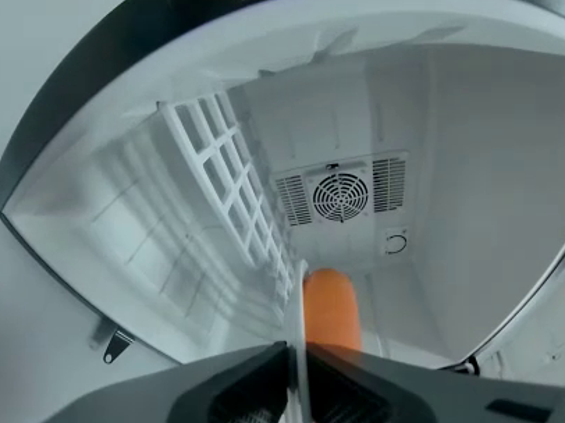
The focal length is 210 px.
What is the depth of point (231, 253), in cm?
39.5
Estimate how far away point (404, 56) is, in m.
0.169
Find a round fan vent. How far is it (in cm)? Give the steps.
Position in the image: (341, 194)
Edges: (313, 197), (366, 197)
Apparent span = 366 - 313 = 53 px
Real span ≈ 7.9 cm
Distance from the camera = focal length * real span / apparent span = 210 * 7.9 / 53 = 31.3 cm
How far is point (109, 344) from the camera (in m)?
0.189
